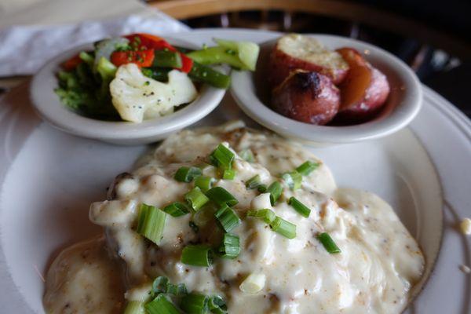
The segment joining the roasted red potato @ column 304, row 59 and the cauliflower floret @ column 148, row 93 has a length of 4 inches.
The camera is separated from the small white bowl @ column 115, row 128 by 14 inches.
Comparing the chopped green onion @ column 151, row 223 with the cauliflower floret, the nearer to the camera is the chopped green onion.
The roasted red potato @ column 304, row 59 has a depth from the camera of 16 inches.
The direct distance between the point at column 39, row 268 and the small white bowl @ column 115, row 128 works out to 3 inches.
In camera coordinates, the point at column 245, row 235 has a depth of 12 inches.
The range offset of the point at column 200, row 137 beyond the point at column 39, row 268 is 2 inches.
